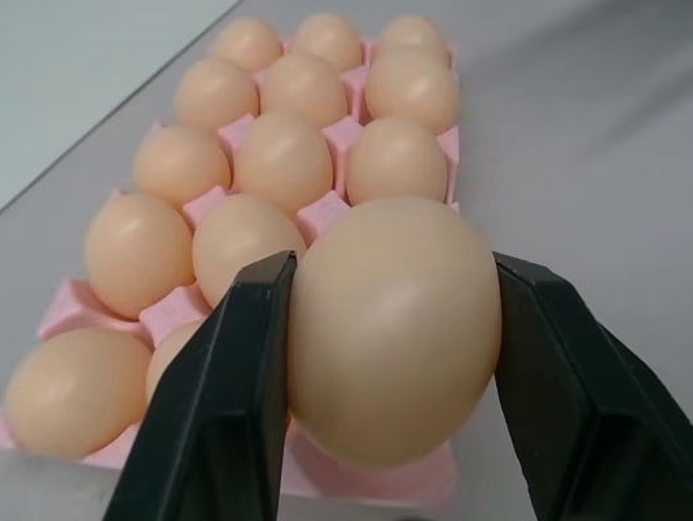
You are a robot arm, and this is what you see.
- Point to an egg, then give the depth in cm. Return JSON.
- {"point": [394, 325], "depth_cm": 8}
